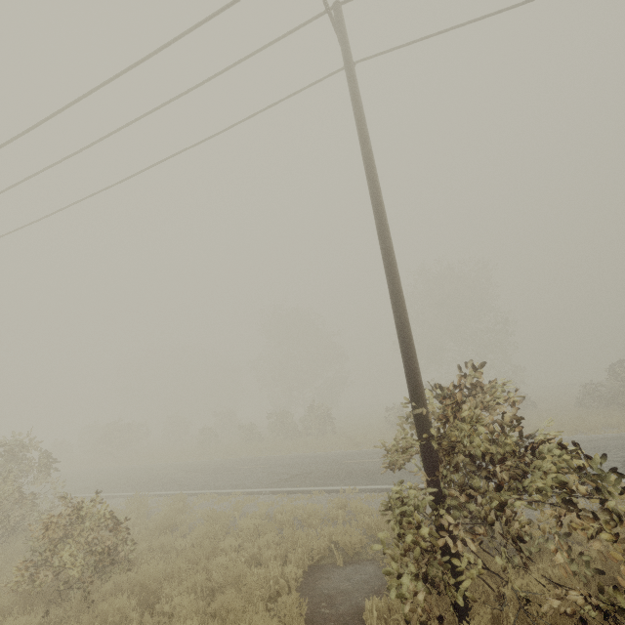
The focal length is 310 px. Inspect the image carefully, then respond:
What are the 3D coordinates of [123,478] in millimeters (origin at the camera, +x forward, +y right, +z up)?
(18062, -10922, -9567)

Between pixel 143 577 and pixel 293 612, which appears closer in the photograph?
pixel 293 612

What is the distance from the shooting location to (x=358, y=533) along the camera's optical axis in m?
7.73

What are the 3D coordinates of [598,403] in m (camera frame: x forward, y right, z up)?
(22.50, 20.57, -6.57)

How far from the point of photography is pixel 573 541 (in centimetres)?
630

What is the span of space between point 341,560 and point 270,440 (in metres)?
22.1

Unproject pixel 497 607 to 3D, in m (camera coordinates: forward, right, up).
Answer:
(4.55, 2.69, -4.30)

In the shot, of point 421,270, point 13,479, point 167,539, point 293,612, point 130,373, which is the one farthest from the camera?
point 130,373

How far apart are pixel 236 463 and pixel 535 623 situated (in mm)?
16822

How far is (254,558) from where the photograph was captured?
295 inches

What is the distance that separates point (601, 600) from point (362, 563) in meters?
4.29

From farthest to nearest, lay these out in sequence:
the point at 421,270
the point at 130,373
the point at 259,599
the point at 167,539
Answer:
the point at 130,373 > the point at 421,270 > the point at 167,539 > the point at 259,599

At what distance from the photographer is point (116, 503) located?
1374cm

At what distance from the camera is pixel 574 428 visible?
643 inches

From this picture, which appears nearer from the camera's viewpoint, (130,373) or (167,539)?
(167,539)

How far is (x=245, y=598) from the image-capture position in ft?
18.3

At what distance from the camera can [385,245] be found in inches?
232

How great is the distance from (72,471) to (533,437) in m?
30.6

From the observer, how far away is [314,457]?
17.1 m

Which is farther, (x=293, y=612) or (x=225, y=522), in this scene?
(x=225, y=522)

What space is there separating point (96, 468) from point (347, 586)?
25958mm

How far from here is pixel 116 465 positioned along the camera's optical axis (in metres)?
25.4
